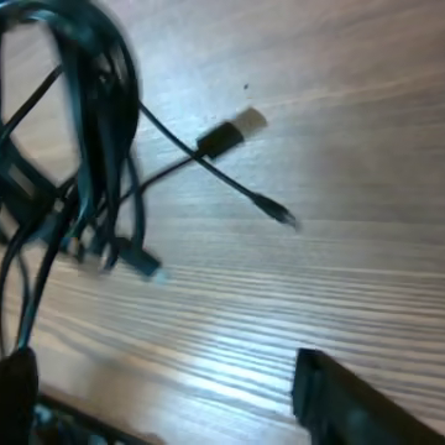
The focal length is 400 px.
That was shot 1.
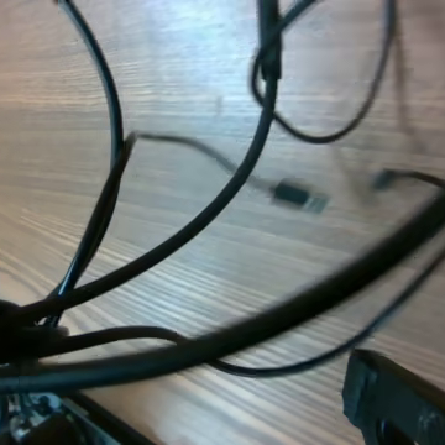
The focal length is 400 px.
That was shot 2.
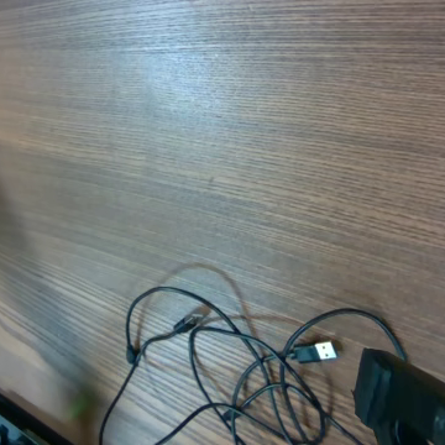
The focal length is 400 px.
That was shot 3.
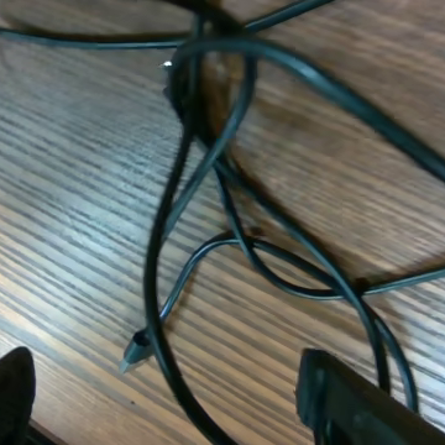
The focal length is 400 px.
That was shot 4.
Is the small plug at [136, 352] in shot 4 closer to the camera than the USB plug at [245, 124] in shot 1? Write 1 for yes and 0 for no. 1
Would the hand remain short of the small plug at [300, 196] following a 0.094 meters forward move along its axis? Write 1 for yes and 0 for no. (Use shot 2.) 1
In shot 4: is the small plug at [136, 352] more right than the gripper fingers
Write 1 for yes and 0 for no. 0
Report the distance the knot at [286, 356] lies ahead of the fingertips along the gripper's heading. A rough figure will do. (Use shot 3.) around 0.17 meters
